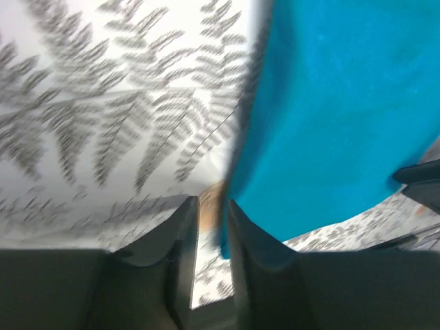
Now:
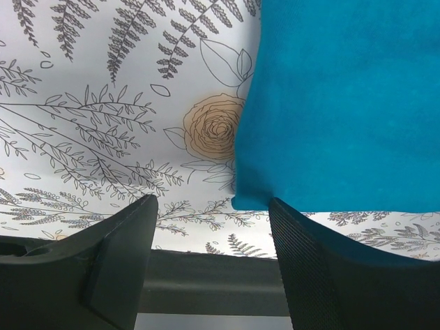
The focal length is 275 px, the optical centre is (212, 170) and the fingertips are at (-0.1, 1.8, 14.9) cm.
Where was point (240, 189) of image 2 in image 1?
[227, 241]
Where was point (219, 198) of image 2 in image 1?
[213, 256]
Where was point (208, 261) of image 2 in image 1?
[204, 311]
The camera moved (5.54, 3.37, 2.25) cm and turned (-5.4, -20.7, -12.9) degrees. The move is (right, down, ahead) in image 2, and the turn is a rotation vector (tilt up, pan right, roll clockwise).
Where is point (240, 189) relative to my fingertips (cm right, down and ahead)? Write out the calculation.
Match in image 1: (227, 241)
Lens distortion: small
Corrected for the turn = (227, 241) rotated by (5.4, 20.7, 12.9) degrees = (316, 232)
Shift in x = 316 − 240 = 76 px
Pixels from centre = 316 − 212 = 104 px
Depth = (focal length × move right − pixels from centre × move ahead) ÷ shift = (275 × 5.54 − 104 × 2.25) ÷ 76 = (1523.5 − 234) ÷ 76 = 1289.5 ÷ 76 = 17.0 cm
Right of the camera = (x − centre x) × depth ÷ focal length = (240 − 212) × 17.0 ÷ 275 = 1.7 cm
Down from the camera = (y − centre y) × depth ÷ focal length = (189 − 170) × 17.0 ÷ 275 = 1.2 cm
From the fingertips = (right, down, depth) − fingertips = (1.7, 1.2, 17.0) − (-0.1, 1.8, 14.9) = (1.8, -0.6, 2.1) cm
Would the fingertips close on that exact spot? no
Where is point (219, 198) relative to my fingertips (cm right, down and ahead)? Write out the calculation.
Match in image 1: (213, 256)
Lens distortion: small
Corrected for the turn = (213, 256) rotated by (5.4, 20.7, 12.9) degrees = (297, 242)
Shift in x = 297 − 219 = 78 px
Pixels from centre = 297 − 212 = 85 px
Depth = (focal length × move right − pixels from centre × move ahead) ÷ shift = (275 × 5.54 − 85 × 2.25) ÷ 78 = (1523.5 − 191.25) ÷ 78 = 1332.25 ÷ 78 = 17.1 cm
Right of the camera = (x − centre x) × depth ÷ focal length = (219 − 212) × 17.1 ÷ 275 = 0.4 cm
Down from the camera = (y − centre y) × depth ÷ focal length = (198 − 170) × 17.1 ÷ 275 = 1.7 cm
From the fingertips = (right, down, depth) − fingertips = (0.4, 1.7, 17.1) − (-0.1, 1.8, 14.9) = (0.5, -0.1, 2.2) cm
Would the fingertips close on that exact spot? maybe
